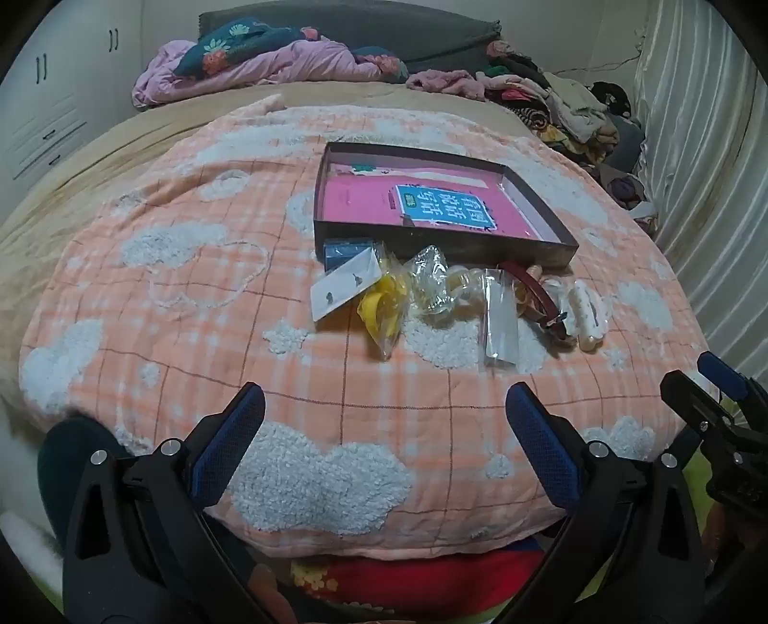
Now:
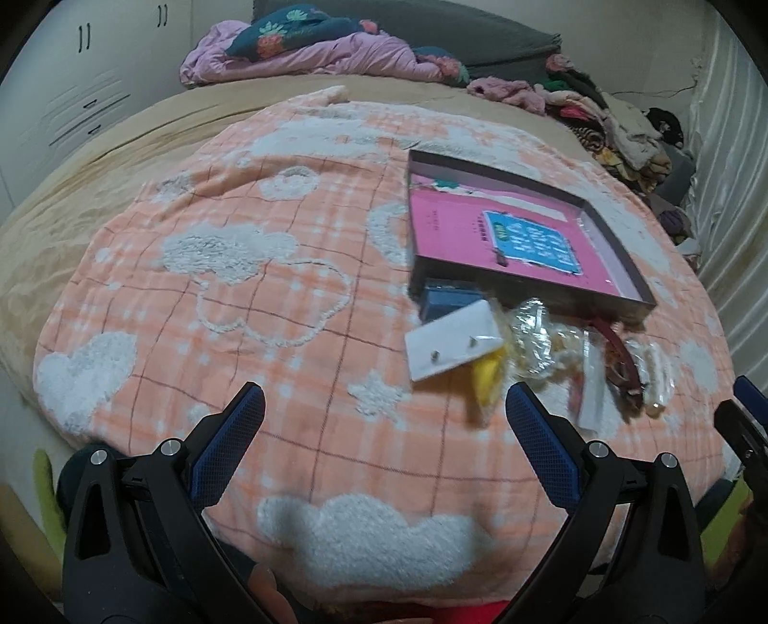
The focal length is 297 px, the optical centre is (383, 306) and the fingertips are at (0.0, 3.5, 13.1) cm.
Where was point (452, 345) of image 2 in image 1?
[342, 286]
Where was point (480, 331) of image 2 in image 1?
[364, 271]
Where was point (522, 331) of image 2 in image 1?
[420, 276]
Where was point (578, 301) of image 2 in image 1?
[485, 247]
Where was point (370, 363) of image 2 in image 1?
[281, 313]
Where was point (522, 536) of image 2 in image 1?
[443, 468]
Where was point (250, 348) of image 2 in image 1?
[188, 313]
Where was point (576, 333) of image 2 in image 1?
[477, 272]
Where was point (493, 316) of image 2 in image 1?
[378, 258]
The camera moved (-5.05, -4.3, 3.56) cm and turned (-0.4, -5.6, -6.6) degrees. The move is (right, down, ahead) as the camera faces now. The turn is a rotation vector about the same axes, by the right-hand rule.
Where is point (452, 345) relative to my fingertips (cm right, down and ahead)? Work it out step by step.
Same point in image 1: (342, 286)
Lens distortion: small
Corrected for the turn = (342, 286) rotated by (0.4, 5.6, 6.6) degrees = (374, 281)
Shift in x = 374 - 452 = -78 px
Pixels from centre = 374 - 383 = -9 px
Depth = (focal length * move right - pixels from centre * move ahead) / shift = (297 * (-5.05) - (-9) * 3.56) / (-78) = (-1499.85 - (-32.04)) / (-78) = -1467.81 / (-78) = 18.8 cm
Right of the camera ≈ 4.5 cm
Down from the camera ≈ 2.6 cm
From the fingertips = (right, down, depth) - fingertips = (4.5, 2.6, 18.8) - (0.0, 3.5, 13.1) = (4.5, -0.9, 5.7) cm
Between the fingers? no
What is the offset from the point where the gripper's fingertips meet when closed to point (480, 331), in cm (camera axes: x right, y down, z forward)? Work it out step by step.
Same point in image 1: (364, 271)
Lens distortion: small
Corrected for the turn = (364, 271) rotated by (0.4, 5.6, 6.6) degrees = (397, 269)
Shift in x = 397 - 480 = -83 px
Pixels from centre = 397 - 383 = 14 px
Depth = (focal length * move right - pixels from centre * move ahead) / shift = (297 * (-5.05) - 14 * 3.56) / (-83) = (-1499.85 - 49.84) / (-83) = -1549.69 / (-83) = 18.7 cm
Right of the camera ≈ 6.4 cm
Down from the camera ≈ 1.7 cm
From the fingertips = (right, down, depth) - fingertips = (6.4, 1.7, 18.7) - (0.0, 3.5, 13.1) = (6.4, -1.8, 5.6) cm
Between the fingers? no
